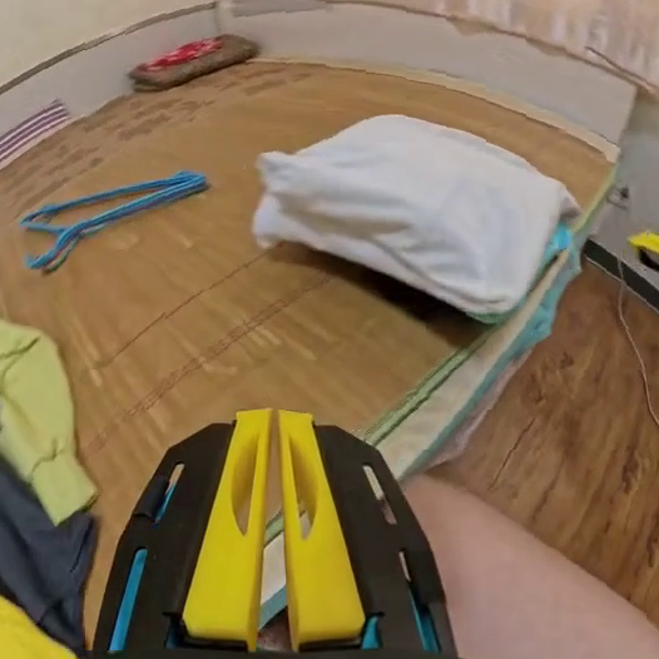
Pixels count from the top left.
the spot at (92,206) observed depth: 614 mm
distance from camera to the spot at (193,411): 306 mm
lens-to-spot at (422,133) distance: 418 mm
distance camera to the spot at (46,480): 231 mm
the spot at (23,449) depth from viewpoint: 257 mm
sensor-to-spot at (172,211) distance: 560 mm
